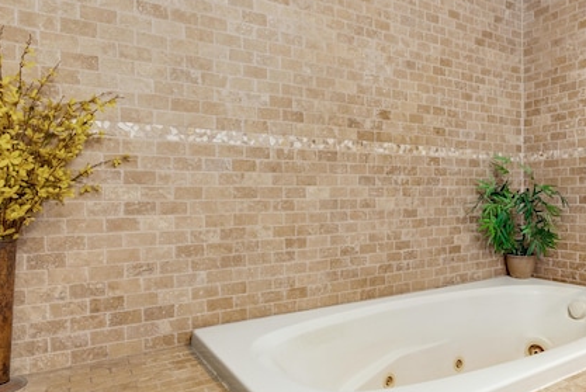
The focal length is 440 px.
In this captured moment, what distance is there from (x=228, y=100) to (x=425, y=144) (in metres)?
1.32

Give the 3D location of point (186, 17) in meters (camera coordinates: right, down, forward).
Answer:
(-0.49, -0.84, 2.18)

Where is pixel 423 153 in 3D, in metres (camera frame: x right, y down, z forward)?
(0.87, -0.28, 2.81)

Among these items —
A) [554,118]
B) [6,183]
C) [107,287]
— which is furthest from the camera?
[554,118]

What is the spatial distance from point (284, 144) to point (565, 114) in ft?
6.91

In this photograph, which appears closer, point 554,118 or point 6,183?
point 6,183

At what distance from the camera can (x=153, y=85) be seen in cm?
212

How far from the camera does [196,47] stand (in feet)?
7.21

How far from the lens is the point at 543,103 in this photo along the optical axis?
3.11 metres

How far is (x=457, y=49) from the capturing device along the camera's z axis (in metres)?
2.96

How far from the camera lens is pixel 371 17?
8.66 feet

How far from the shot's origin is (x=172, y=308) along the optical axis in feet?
6.98

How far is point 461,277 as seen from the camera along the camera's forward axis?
117 inches

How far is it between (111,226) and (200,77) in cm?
80

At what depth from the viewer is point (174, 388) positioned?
1.68 metres

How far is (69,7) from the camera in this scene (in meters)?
2.00

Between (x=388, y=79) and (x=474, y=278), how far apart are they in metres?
1.55

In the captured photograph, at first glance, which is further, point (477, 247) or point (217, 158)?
point (477, 247)

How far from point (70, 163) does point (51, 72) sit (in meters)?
0.37

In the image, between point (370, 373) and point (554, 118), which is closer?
point (370, 373)

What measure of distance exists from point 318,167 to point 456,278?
134 centimetres

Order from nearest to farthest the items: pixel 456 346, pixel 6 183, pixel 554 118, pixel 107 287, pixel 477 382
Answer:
pixel 477 382, pixel 6 183, pixel 107 287, pixel 456 346, pixel 554 118

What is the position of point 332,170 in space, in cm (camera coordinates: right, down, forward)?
(23, -14, 250)
